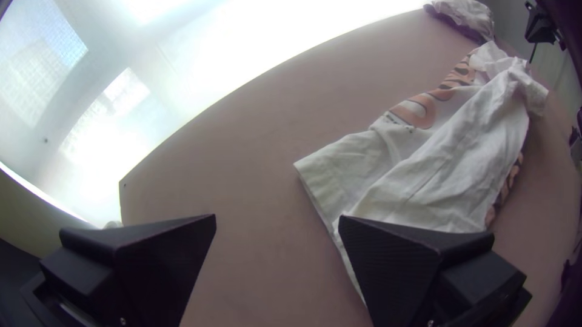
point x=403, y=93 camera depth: 27.2 centimeters.
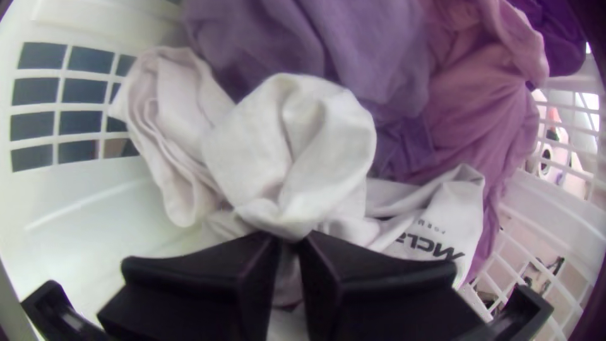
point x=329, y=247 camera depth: 7.1 centimeters.
